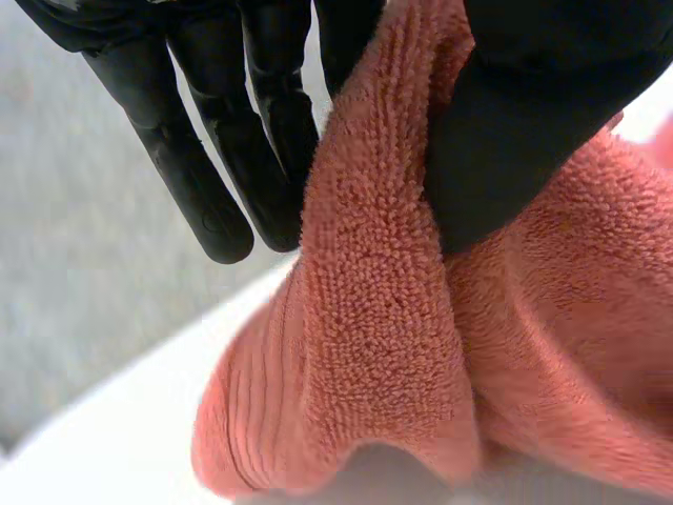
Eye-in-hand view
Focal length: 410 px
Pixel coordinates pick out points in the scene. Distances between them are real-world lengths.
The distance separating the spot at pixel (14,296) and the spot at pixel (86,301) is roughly 9.0 cm.
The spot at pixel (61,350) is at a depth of 61.3 cm.
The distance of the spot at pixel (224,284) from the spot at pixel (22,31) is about 43.6 cm.
